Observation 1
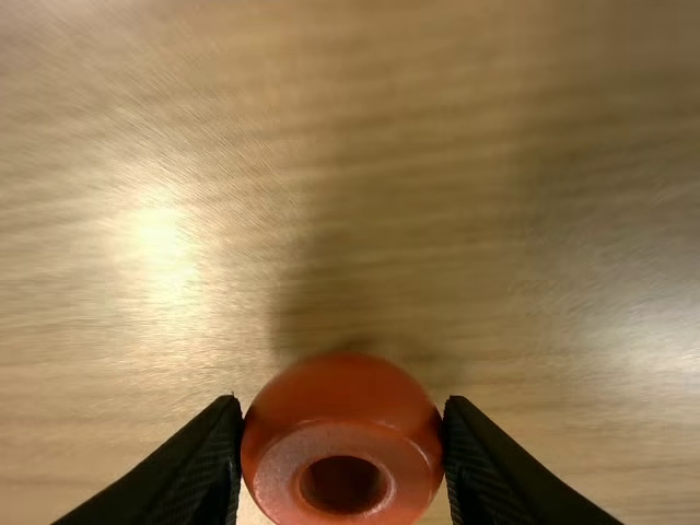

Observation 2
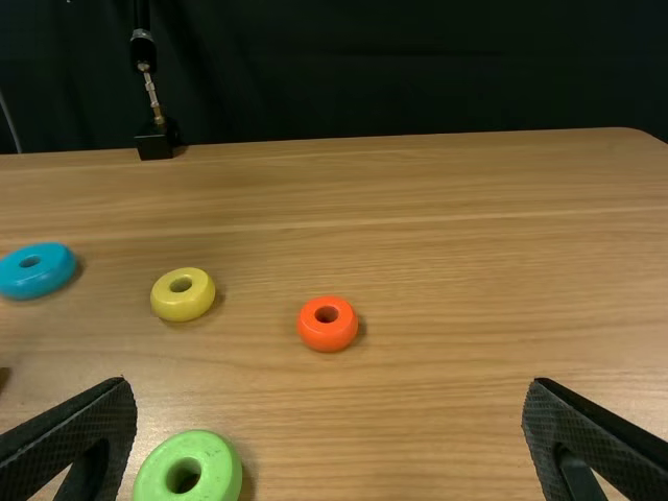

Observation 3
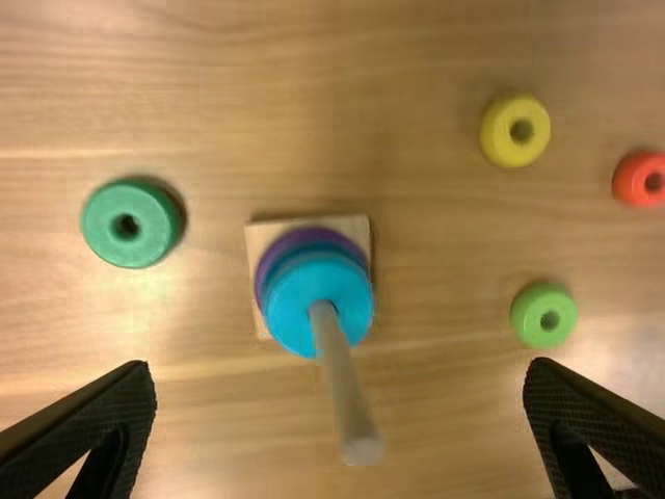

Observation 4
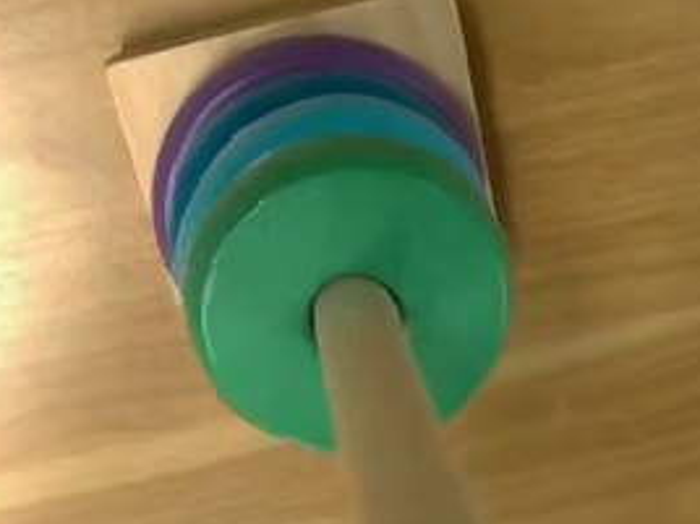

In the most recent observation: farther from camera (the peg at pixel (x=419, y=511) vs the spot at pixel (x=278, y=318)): The spot at pixel (x=278, y=318)
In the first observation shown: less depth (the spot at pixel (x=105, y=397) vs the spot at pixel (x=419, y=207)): The spot at pixel (x=419, y=207)
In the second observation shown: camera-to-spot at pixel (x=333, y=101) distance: 64.7 centimetres
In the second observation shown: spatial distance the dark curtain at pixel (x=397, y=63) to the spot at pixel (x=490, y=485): 57.4 centimetres
